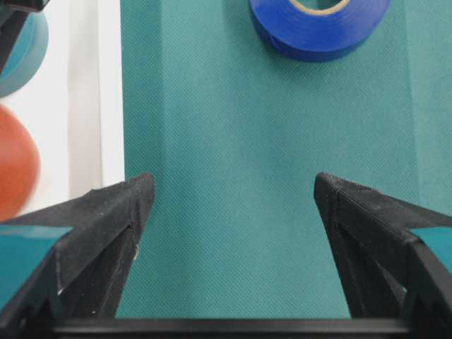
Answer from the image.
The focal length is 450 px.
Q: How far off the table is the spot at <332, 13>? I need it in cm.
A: It's 1.9 cm up.
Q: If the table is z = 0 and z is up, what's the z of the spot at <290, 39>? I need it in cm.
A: It's 1.8 cm up.
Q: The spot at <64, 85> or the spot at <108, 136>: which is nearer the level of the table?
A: The spot at <64, 85> is lower.
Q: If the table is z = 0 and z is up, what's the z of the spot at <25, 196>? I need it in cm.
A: Its height is 1.7 cm.
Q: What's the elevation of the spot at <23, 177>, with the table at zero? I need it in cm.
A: It's 2.1 cm up.
